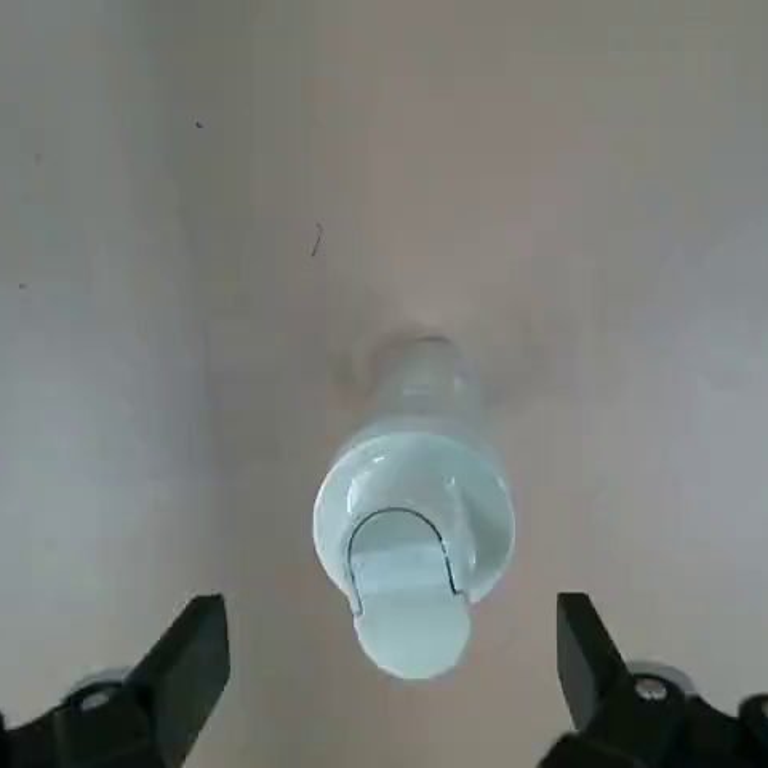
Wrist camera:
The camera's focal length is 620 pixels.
Prompt: In the gripper's camera frame: up or down to point at the white cap at (412,552)?
A) up
B) down
Response: A

Prompt: Could you estimate how far the white cap at (412,552) is from the camera?
A) 83 mm
B) 268 mm
C) 46 mm
D) 149 mm
Response: D

Prompt: How far must the arm move sideways so the gripper is aligned with the white cap at (412,552) (mm)?
Response: Right: 4 mm.

